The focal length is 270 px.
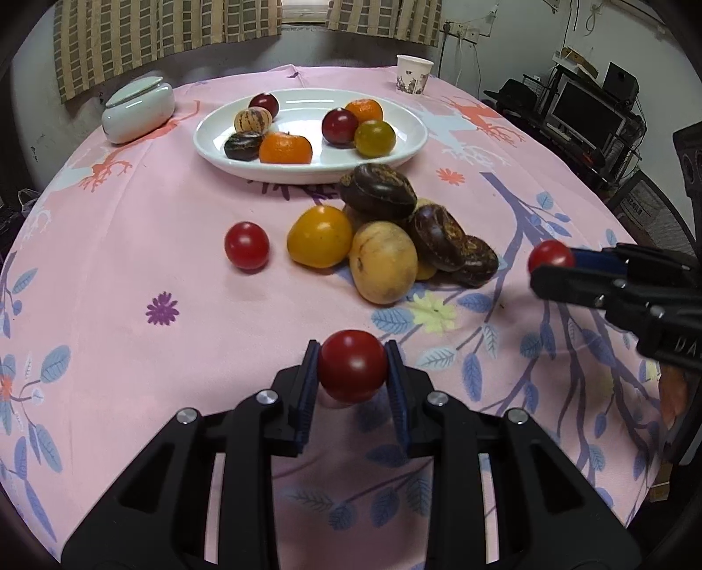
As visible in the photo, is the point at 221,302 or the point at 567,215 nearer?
the point at 221,302

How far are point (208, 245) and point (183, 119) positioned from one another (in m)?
0.307

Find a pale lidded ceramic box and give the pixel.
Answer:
(138, 108)

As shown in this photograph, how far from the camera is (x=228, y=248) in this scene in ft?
0.507

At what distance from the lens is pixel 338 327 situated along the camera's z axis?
152 mm

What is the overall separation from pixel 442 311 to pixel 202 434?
0.488ft

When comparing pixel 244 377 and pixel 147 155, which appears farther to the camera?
pixel 147 155

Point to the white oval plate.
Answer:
[408, 145]

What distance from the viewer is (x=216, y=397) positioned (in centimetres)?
11.7

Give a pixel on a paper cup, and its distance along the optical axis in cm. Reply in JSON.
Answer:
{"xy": [413, 73], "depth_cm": 38.7}

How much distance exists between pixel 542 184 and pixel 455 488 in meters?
0.395

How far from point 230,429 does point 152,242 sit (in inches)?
7.02

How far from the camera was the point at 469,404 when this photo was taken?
0.422ft

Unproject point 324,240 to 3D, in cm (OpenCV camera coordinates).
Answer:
(-1.5, -2.2, 15.3)

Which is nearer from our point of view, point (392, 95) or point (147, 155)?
point (147, 155)

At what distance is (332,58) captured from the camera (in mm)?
826

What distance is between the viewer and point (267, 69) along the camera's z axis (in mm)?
783

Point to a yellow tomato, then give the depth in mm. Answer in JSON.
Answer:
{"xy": [319, 237], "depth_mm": 152}

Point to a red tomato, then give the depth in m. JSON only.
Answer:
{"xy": [353, 366], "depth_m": 0.098}

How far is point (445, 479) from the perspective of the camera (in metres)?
0.047

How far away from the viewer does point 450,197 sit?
24.1 cm

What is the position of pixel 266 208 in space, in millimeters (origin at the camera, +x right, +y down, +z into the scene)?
(-66, -55, 201)
